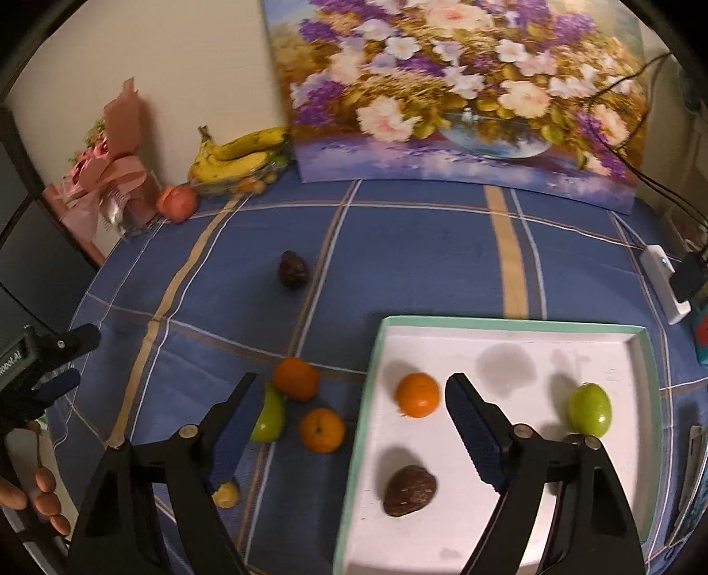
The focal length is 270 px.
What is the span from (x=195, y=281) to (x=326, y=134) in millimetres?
280

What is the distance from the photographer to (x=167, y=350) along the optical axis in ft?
0.896

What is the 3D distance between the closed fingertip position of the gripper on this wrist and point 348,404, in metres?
0.095

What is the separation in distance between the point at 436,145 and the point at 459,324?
258 mm

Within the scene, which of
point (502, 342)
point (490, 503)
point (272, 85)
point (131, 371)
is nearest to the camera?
point (490, 503)

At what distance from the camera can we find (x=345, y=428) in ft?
0.658

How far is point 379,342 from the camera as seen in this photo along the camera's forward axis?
20.9cm

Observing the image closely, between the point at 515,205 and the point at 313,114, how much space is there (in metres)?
0.311

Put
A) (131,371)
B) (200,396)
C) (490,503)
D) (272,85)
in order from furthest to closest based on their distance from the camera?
(272,85)
(131,371)
(200,396)
(490,503)

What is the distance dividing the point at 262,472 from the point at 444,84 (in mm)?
467

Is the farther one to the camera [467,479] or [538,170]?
[538,170]

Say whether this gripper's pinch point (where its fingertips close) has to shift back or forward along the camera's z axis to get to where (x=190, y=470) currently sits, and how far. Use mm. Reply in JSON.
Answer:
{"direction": "back", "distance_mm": 76}

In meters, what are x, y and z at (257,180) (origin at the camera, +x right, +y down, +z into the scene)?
(-0.161, -0.208, 0.402)

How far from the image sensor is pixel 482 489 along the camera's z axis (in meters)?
0.150

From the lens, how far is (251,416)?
0.298ft

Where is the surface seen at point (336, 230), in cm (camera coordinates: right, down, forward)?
(-2.1, -9.0, 32.3)

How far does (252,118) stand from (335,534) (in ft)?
1.961

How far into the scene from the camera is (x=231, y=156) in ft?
1.310

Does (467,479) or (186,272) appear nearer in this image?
(467,479)

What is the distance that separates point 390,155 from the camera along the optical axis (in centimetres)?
34.2

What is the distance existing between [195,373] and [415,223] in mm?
303

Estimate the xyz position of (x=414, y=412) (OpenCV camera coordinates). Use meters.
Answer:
(0.043, 0.077, 0.177)

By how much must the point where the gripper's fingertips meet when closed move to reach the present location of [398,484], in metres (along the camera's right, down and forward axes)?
(0.029, 0.081, 0.018)

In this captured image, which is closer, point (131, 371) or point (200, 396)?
point (200, 396)

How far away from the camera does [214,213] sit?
41.8 cm

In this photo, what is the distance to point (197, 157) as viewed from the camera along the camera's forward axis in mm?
401

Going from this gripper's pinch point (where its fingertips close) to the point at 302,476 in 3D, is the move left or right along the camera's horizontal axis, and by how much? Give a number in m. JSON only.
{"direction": "left", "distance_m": 0.042}
